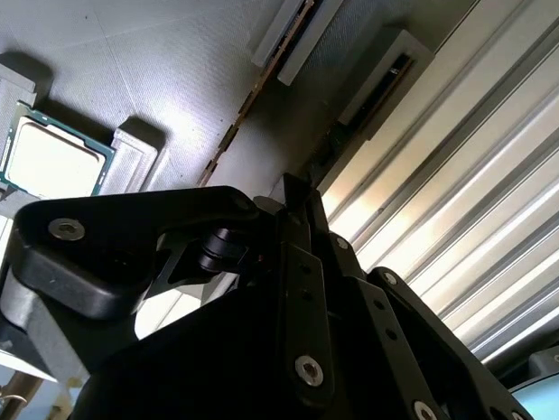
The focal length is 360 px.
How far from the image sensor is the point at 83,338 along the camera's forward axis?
0.065 metres

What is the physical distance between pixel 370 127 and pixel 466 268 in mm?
113

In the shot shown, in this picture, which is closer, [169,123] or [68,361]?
[68,361]

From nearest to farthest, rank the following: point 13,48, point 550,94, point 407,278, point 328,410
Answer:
point 328,410 < point 13,48 < point 550,94 < point 407,278

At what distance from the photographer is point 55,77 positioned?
135 mm

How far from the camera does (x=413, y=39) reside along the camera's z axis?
11.8cm

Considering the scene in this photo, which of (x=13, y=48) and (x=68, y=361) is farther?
(x=13, y=48)

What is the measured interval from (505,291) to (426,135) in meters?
0.117

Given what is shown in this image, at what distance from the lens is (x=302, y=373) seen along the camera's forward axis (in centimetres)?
6.1

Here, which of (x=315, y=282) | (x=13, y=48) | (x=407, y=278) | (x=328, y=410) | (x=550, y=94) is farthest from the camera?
(x=407, y=278)

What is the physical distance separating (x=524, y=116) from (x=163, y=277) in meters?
0.165

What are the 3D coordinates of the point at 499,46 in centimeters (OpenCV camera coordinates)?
(8.9, -6.6, 14.3)

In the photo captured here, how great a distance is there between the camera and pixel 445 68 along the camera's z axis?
0.146m

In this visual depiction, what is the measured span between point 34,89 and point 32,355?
0.099 metres

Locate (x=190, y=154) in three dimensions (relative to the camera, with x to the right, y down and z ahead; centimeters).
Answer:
(-3.8, -2.4, 15.3)

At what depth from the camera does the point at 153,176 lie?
0.509 ft

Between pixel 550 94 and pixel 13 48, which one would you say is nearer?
pixel 13 48

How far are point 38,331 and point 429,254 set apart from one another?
7.03 inches

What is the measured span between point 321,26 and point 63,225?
0.103 metres

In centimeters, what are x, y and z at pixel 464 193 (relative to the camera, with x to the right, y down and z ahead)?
(9.2, -0.8, 17.6)

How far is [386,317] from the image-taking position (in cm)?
8.6

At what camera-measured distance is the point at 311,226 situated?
0.127 m

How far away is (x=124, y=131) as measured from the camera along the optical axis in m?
0.137
